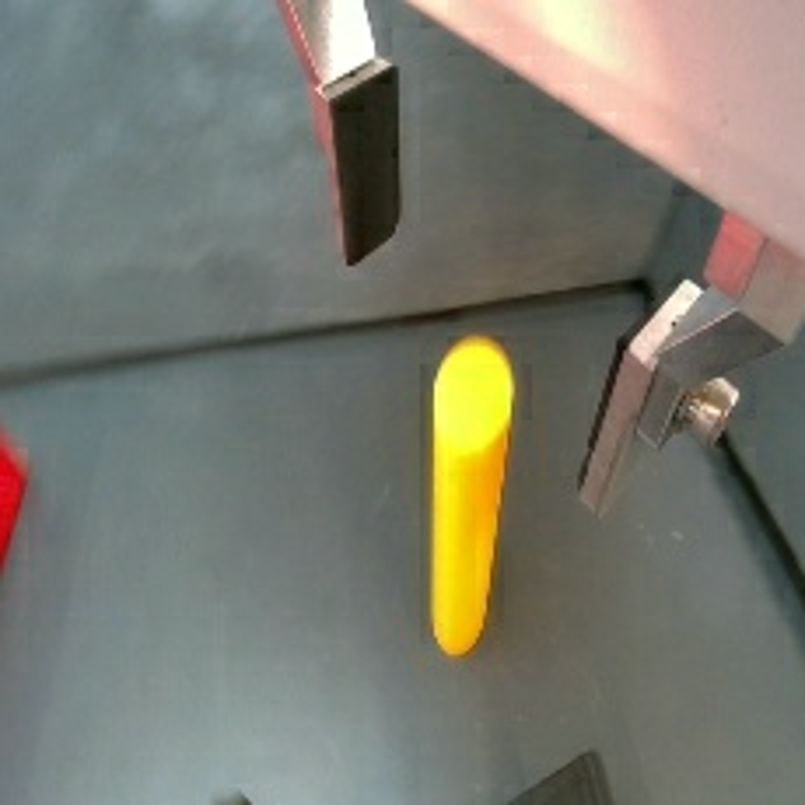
Let's figure out how wide the slim orange-yellow peg is.
A. 1.9 centimeters
B. 3.3 centimeters
Answer: A.
